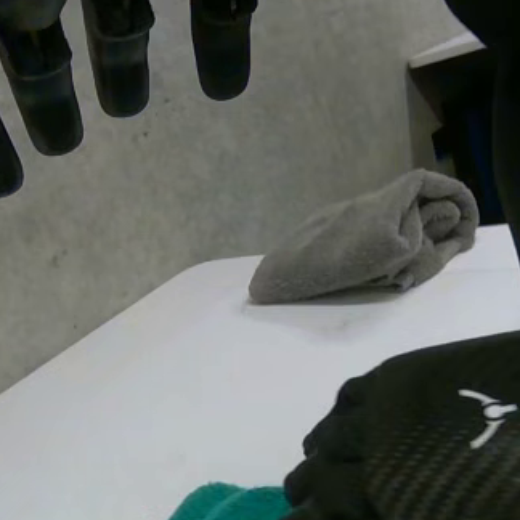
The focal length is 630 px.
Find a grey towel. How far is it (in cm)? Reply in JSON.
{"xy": [369, 236], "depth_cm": 58.4}
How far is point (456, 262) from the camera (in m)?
0.636
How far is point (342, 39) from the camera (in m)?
1.377
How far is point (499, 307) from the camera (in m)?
0.521
